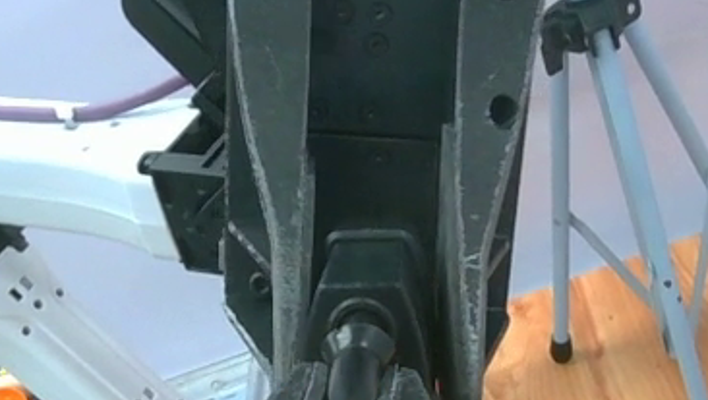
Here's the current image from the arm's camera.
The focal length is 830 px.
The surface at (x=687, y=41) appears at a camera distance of 75.4 centimetres.
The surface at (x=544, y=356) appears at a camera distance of 73.1 centimetres.
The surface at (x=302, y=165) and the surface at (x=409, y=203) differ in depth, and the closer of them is the surface at (x=302, y=165).
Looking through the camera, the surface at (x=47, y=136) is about 39.8 centimetres away.
